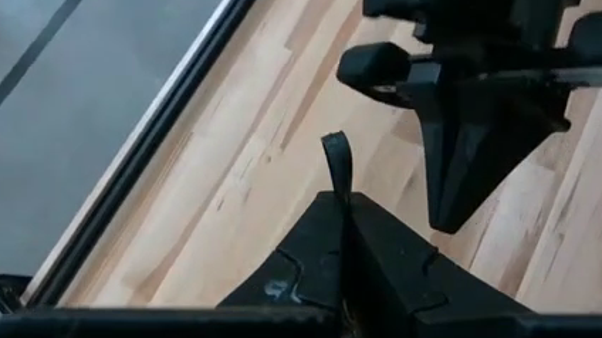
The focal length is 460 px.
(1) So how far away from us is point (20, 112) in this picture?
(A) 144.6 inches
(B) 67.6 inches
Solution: (B)
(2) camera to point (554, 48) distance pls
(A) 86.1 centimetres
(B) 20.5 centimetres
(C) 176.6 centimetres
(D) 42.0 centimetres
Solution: (B)
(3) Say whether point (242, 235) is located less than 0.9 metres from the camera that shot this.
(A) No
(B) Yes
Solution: (B)
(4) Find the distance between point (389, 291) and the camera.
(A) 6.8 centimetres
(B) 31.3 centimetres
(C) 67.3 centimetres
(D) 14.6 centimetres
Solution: (A)
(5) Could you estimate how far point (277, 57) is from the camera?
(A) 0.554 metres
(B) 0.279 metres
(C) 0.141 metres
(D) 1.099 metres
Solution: (A)
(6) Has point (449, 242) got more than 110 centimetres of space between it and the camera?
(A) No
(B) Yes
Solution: (A)
